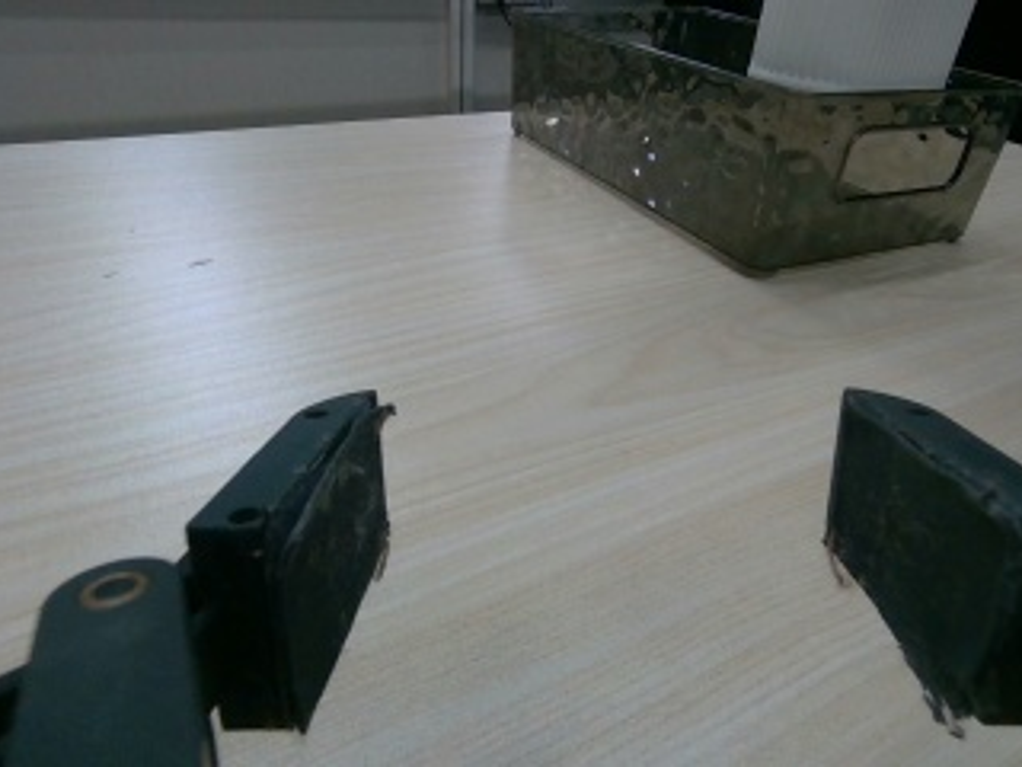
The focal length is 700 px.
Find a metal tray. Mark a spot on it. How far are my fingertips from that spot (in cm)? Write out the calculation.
Where the fingertips would meet: at (615, 429), depth ≈ 11.4 cm
Metal tray: at (710, 145), depth ≈ 32.9 cm
Forward = object depth − fingertip depth = 32.9 − 11.4 = 21.5 cm
Right of the fingertips ≈ 6.4 cm
Down from the fingertips ≈ -12.1 cm
Straight-line distance = √(forward² + right² + down²) = √(21.5² + 6.4² + (-12.1)²) = 25.5 cm
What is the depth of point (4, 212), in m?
0.323
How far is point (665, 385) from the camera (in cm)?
24.6
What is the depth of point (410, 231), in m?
0.340
